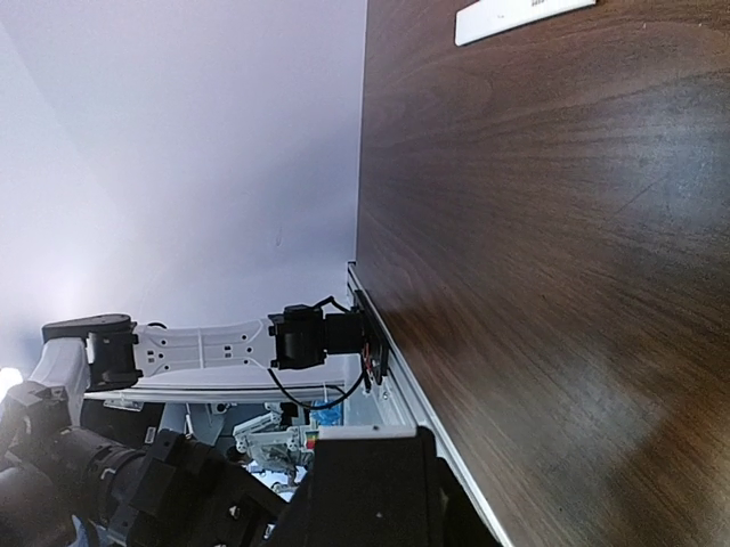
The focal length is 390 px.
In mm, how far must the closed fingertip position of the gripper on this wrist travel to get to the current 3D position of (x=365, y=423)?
578

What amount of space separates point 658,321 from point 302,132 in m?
0.65

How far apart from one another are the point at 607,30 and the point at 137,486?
0.29m

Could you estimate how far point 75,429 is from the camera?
7.42 inches

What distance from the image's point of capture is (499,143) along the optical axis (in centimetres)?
22.0

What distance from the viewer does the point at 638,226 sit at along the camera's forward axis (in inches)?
4.83

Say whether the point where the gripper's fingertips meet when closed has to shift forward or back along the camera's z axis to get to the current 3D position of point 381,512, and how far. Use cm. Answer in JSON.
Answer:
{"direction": "back", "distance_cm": 3.3}

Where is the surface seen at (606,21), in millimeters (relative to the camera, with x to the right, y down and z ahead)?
(101, -107, 120)

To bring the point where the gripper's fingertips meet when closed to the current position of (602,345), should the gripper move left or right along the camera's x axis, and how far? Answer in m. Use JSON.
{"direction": "right", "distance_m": 0.097}

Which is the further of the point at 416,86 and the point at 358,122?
the point at 358,122

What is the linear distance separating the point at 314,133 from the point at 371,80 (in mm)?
161

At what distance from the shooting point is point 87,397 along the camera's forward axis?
754 millimetres

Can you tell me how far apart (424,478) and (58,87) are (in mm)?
875

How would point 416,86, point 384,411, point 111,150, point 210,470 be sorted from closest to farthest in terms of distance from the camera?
1. point 210,470
2. point 416,86
3. point 384,411
4. point 111,150

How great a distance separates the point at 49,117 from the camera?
21.38 inches

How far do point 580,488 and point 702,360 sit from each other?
3.60 inches

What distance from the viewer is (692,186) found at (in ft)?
0.32

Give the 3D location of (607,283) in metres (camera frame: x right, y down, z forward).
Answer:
(0.099, 0.005, 0.141)

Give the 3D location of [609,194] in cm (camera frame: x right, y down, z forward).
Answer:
(9.9, -3.2, 13.7)

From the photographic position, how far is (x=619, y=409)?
0.13m

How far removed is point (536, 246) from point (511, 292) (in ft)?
0.12

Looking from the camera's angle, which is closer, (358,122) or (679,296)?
(679,296)

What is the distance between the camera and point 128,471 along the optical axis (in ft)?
0.52

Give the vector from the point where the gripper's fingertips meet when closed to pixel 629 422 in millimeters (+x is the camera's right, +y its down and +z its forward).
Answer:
(102, 6, 31)

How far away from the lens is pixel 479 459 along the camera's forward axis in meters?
0.25

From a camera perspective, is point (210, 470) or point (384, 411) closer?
point (210, 470)

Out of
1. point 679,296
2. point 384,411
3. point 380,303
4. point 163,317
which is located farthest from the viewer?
point 163,317
